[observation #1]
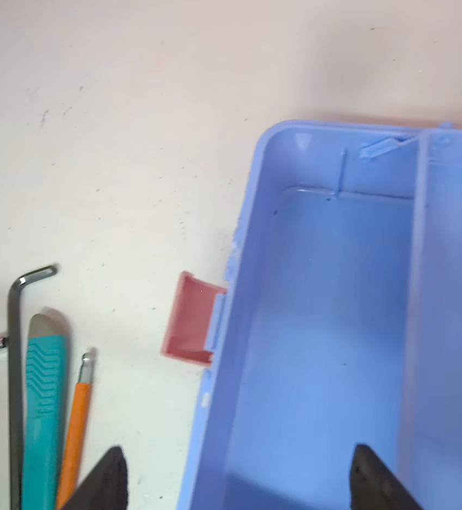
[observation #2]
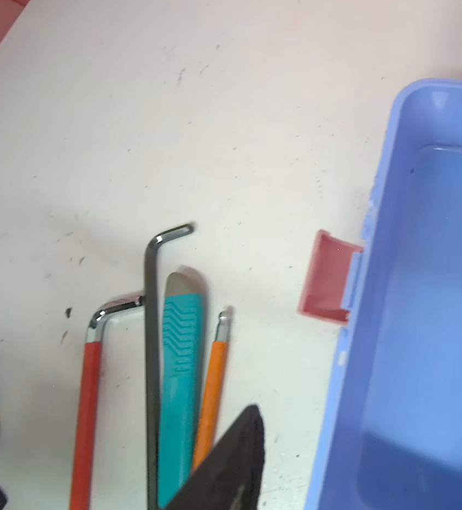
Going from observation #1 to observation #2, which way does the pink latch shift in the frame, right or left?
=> right
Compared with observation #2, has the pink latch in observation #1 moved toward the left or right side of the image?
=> left
